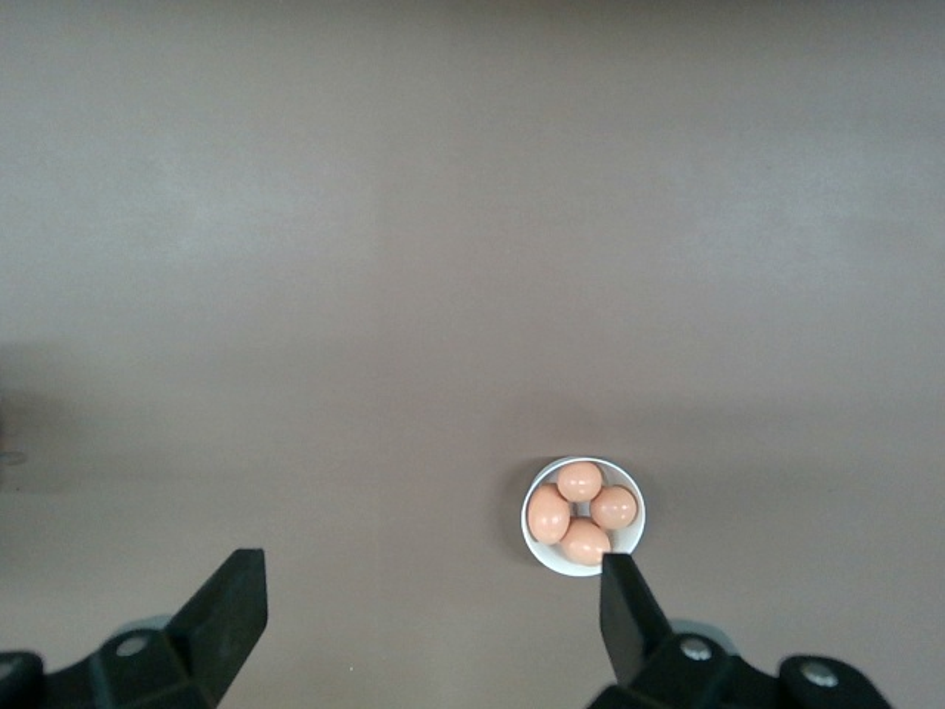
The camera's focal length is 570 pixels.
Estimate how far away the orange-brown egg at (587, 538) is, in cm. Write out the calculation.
Actual size ≈ 3.9 cm
Edges: (572, 560), (597, 527)
Size in pixels = √((597 - 572)² + (560 - 527)²) = 41 px
Distance from the camera = focal length · actual size / size in pixels = 570 · 3.9 / 41 = 54.2 cm
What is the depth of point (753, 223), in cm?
55.5
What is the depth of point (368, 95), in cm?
53.2
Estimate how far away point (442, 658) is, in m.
0.607
